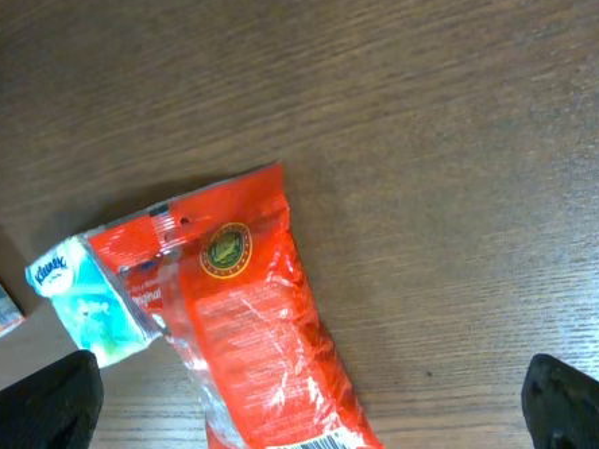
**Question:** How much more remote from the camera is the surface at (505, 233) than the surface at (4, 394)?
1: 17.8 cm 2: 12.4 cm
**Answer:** 2

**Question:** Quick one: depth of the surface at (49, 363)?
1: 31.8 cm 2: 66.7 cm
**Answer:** 1

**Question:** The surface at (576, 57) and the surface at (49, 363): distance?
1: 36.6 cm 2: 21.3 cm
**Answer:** 1

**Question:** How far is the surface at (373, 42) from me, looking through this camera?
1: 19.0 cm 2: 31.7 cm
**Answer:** 1

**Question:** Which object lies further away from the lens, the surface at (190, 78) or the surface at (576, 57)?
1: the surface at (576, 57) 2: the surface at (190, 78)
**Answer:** 2

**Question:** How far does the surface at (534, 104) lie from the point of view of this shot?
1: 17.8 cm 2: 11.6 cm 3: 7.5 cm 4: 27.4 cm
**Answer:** 1

